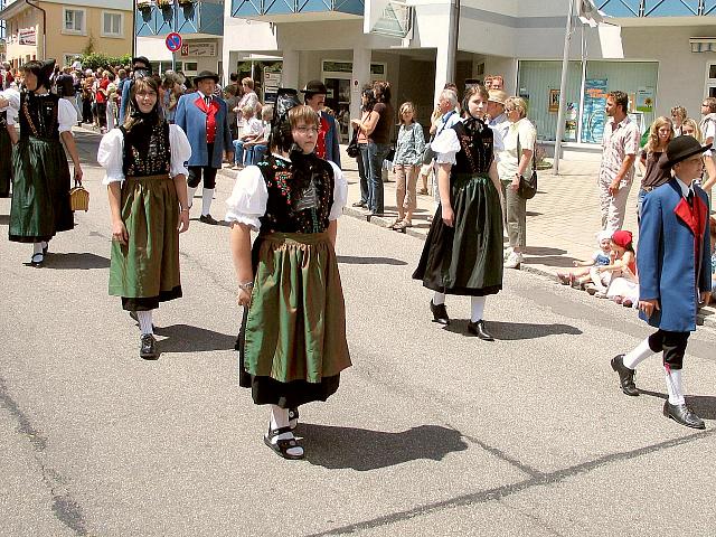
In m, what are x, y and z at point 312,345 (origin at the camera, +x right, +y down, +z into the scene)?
(-0.22, 0.37, 4.37)

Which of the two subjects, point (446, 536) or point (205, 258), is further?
point (205, 258)

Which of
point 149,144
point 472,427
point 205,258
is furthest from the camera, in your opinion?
point 205,258

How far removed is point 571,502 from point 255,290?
1.80 m

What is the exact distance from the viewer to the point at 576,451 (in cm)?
487

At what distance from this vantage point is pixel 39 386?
17.9 feet

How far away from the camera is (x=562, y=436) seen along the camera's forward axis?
507 centimetres

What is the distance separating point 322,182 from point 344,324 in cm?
74

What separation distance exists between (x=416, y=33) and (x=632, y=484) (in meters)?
20.0

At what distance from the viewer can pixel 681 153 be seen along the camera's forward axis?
5.15 metres

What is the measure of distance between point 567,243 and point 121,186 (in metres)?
7.21

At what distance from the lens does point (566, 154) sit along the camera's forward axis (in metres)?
23.5

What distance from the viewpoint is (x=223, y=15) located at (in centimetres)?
3108

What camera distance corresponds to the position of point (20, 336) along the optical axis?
648 centimetres

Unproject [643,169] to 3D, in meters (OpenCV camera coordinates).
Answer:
(3.41, -1.18, 10.73)

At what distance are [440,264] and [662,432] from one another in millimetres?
2373

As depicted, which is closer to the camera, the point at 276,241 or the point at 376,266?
the point at 276,241

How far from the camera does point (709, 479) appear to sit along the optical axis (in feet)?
15.1

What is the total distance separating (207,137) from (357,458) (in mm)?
7852

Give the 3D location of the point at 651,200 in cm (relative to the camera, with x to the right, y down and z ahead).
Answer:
(170, -39, 521)

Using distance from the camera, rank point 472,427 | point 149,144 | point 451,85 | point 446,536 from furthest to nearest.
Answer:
point 451,85, point 149,144, point 472,427, point 446,536

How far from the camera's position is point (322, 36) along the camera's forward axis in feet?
85.9
